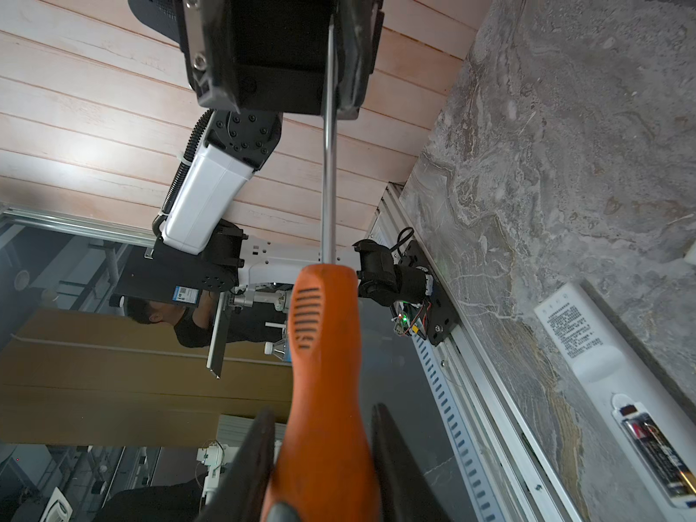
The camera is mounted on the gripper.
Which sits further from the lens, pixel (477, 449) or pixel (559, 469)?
Pixel (477, 449) is farther.
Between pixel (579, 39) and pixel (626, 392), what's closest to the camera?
Should be pixel (626, 392).
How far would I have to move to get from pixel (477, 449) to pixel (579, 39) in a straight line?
The distance is about 48 cm.
